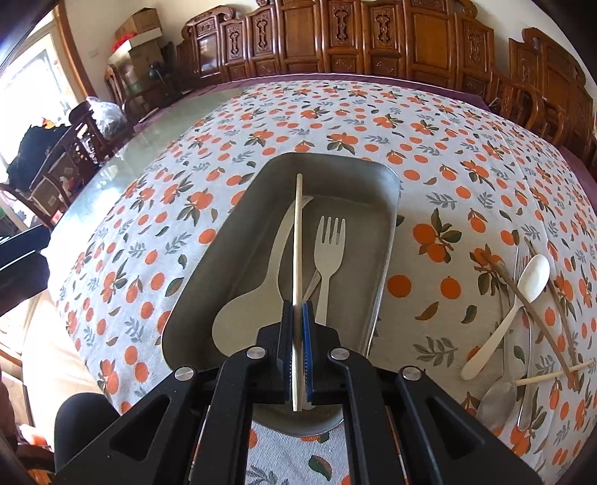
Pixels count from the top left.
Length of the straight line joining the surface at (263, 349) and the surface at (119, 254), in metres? 0.297 m.
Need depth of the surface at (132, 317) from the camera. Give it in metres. 0.195 m.
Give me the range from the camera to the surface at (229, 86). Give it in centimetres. 107.6 cm.
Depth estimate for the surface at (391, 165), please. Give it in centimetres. 26.0 cm.
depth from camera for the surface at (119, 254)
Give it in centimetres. 25.3 cm.
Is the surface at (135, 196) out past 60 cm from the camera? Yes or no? No.
